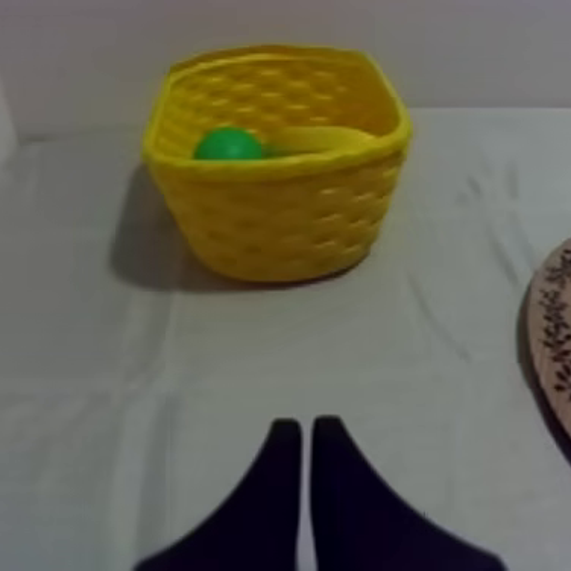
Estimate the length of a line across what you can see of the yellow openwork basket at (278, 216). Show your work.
True size ~ 16.9 cm
Opposite edges: (149, 164), (401, 164)
Size in pixels = 401 - 149 = 252 px
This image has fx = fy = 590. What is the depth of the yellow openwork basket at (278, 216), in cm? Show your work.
Distance from the camera = focal length * true size / size in pixels = 590 * 16.9 / 252 = 39.6 cm
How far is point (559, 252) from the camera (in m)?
0.418
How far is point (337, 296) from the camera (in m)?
0.422
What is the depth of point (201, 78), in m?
0.514
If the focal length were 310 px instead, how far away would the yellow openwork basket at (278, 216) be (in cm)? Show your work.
Distance from the camera = focal length * true size / size in pixels = 310 * 16.9 / 252 = 20.8 cm
